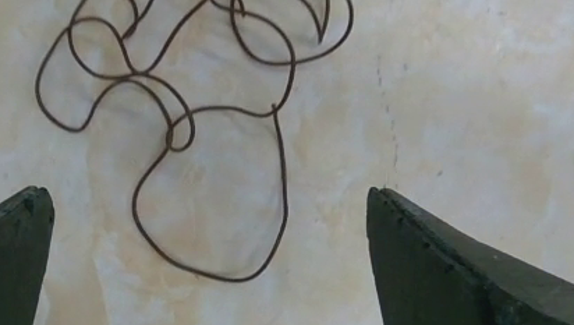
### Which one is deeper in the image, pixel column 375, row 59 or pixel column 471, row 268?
Pixel column 375, row 59 is the farther one.

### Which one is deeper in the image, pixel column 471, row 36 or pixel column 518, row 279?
Pixel column 471, row 36 is the farther one.

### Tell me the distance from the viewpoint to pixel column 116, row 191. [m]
Around 0.259 meters.

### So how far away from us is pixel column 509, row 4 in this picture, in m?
Roughly 0.275 meters.

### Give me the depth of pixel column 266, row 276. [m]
Approximately 0.265 meters.

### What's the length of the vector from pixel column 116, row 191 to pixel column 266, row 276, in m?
roughly 0.075 meters

